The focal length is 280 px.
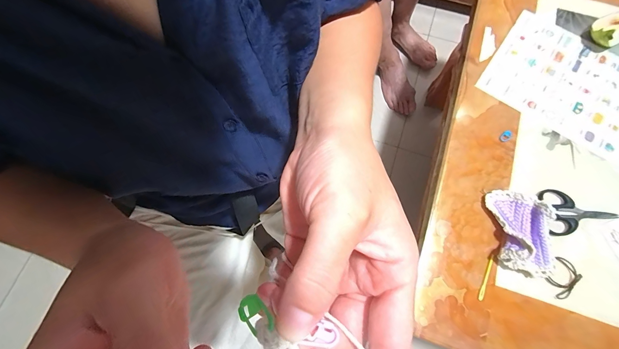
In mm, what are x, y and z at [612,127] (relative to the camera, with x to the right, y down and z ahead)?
(512, -79, 475)

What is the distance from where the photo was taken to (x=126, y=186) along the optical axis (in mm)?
241

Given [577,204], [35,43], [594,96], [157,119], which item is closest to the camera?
[35,43]

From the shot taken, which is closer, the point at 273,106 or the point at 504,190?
the point at 273,106

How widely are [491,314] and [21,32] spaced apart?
0.552 metres

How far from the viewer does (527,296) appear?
0.405 m

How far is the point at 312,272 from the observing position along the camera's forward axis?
0.115m

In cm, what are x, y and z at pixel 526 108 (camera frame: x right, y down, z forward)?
(37.5, -11.4, 48.7)

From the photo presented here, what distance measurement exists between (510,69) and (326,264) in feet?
1.908

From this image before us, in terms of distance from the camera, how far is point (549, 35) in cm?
52.3

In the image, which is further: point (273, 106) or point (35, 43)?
point (273, 106)

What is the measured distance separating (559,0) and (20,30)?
0.806 m

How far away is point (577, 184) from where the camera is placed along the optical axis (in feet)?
1.450

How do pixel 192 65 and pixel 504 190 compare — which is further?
pixel 504 190

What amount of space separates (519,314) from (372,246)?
1.346 feet

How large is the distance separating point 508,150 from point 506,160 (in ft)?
0.059

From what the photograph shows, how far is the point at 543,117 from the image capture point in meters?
0.483

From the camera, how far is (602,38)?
0.486 m

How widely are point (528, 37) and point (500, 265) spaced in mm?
425

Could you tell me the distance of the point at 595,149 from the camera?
0.465 metres

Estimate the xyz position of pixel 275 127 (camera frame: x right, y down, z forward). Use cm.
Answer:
(-3.2, -4.3, 26.0)

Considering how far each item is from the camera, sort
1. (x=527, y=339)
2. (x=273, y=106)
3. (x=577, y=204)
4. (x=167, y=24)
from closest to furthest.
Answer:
1. (x=167, y=24)
2. (x=273, y=106)
3. (x=527, y=339)
4. (x=577, y=204)

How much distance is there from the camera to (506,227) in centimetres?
41.2
